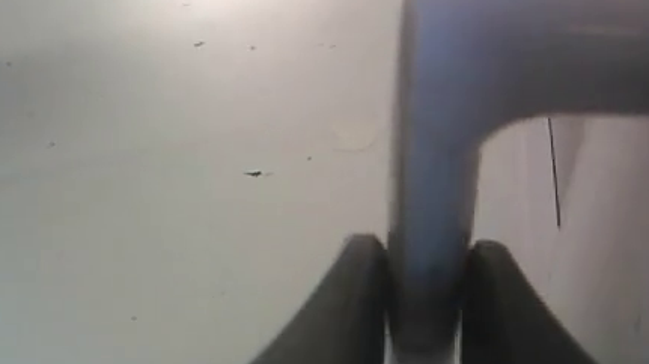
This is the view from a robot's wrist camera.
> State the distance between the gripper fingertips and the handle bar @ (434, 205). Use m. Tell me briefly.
The handle bar @ (434, 205) is 0.023 meters away.
